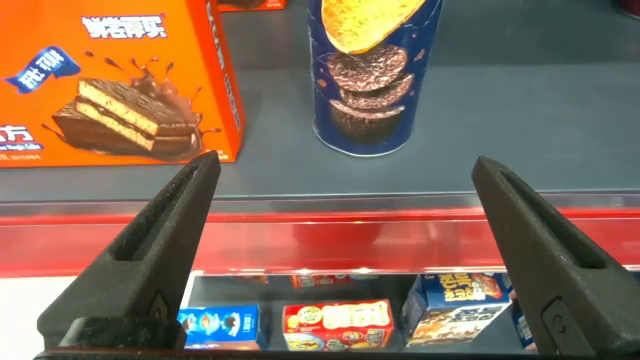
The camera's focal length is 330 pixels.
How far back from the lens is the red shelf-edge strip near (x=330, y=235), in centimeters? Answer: 19.0 cm.
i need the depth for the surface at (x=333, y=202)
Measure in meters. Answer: 0.185 m.
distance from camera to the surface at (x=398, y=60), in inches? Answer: 6.3 in.
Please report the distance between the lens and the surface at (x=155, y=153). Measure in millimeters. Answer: 203 mm.
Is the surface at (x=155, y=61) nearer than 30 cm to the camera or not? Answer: Yes.
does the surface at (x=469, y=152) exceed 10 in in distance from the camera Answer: No.
